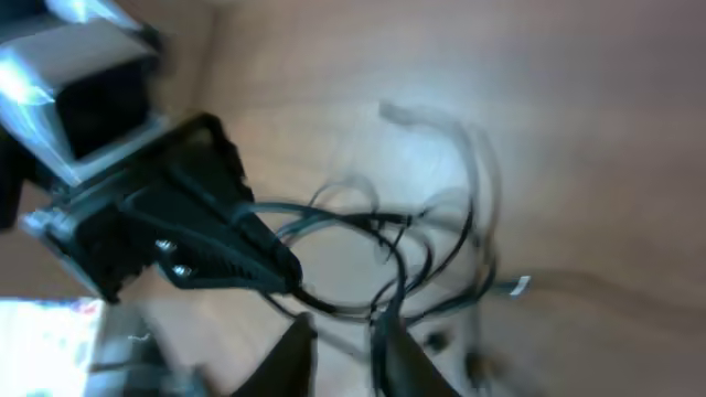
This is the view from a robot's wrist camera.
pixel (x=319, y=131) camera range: 49.3 centimeters
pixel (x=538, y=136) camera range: 28.1 centimeters
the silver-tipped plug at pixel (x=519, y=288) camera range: 27.5 centimeters
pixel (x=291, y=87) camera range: 56.5 centimeters
